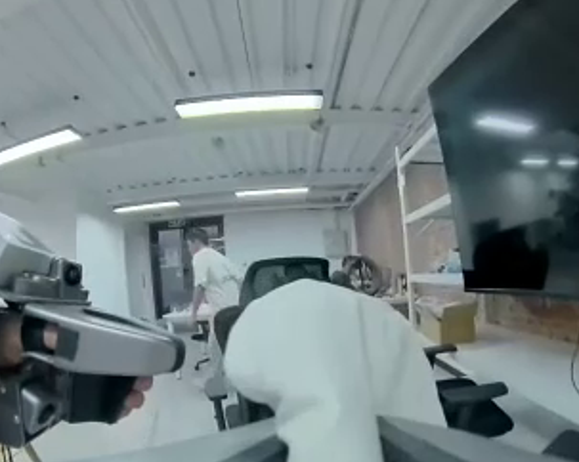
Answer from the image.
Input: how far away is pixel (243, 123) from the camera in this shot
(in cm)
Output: around 302.0cm
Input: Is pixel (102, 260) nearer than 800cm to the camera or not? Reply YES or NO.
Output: YES
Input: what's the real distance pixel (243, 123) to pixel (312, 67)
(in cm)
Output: around 92.1cm
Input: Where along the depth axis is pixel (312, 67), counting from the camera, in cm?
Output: around 245.3cm
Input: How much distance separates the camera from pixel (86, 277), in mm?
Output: around 4339mm
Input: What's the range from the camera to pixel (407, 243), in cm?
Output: around 196.1cm
